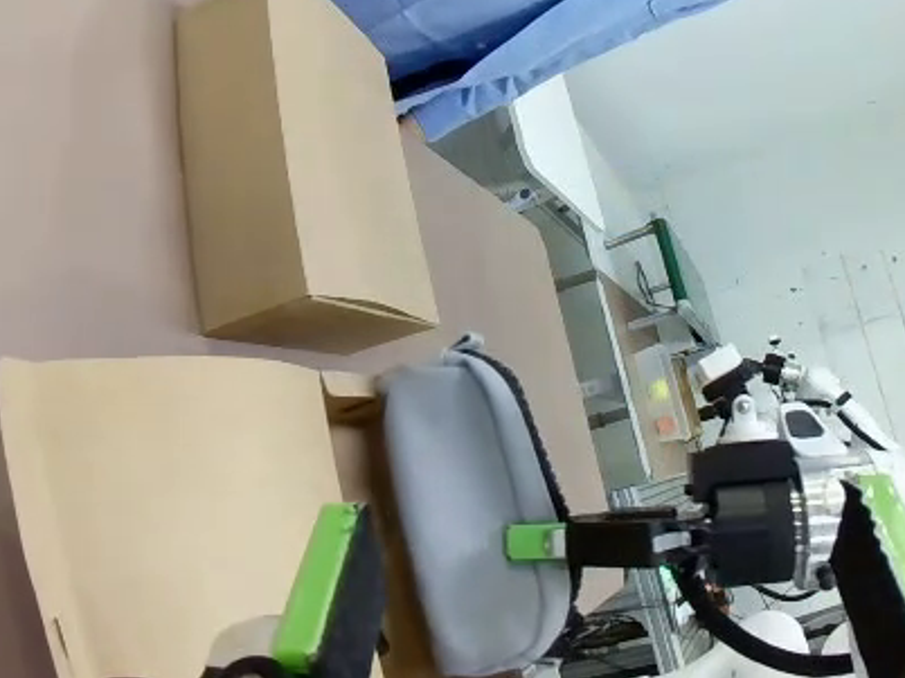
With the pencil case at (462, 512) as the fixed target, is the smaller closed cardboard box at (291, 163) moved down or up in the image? Down.
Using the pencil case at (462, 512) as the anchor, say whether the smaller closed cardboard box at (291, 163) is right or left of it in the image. Left.
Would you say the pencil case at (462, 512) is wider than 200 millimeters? No.
